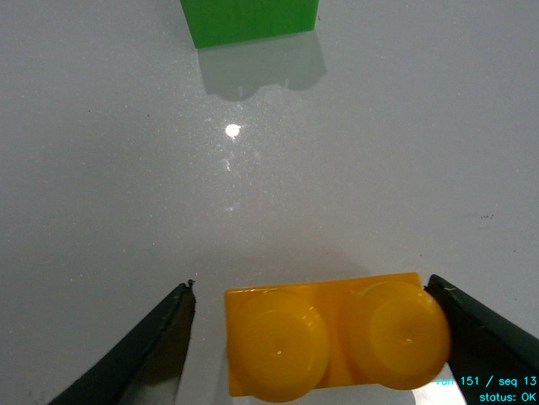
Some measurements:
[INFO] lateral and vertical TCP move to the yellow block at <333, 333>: right 0.3 inches, then down 0.3 inches
